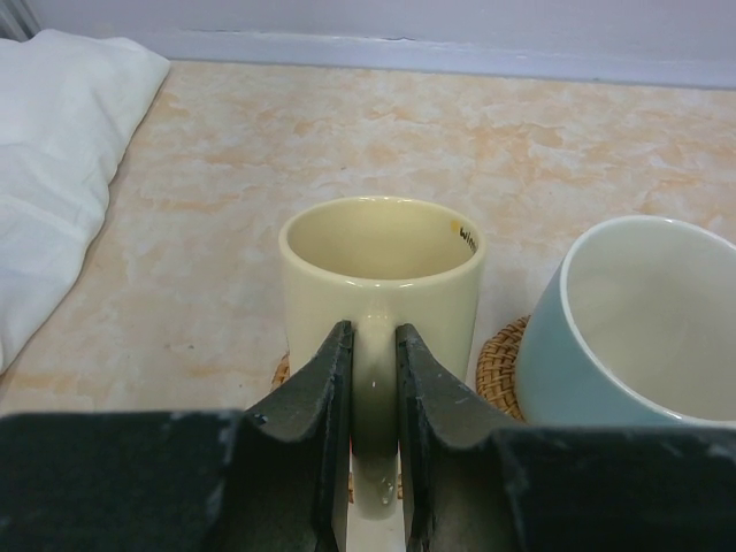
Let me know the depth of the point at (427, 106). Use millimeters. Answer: 391 millimeters
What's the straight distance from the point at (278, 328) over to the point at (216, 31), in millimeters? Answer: 343 millimeters
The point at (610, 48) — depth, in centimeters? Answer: 42 centimeters
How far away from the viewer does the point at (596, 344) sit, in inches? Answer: 10 inches
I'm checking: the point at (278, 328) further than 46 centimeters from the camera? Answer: nope
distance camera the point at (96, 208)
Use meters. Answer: 0.31 meters
